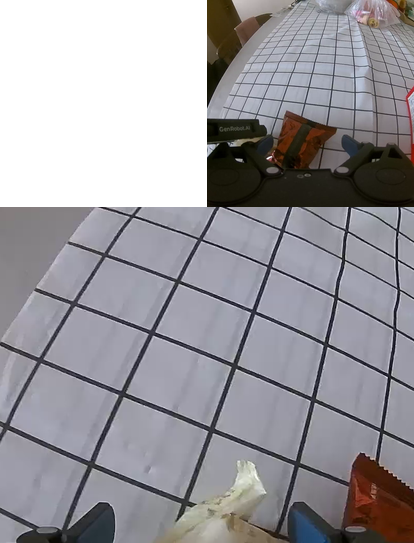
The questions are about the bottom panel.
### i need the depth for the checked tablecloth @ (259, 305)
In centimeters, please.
approximately 22.8 centimetres

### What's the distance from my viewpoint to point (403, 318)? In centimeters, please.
approximately 25.1 centimetres

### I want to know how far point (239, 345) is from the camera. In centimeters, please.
approximately 21.4 centimetres

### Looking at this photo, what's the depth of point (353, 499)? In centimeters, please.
approximately 16.6 centimetres

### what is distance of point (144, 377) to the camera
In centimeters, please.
approximately 19.6 centimetres

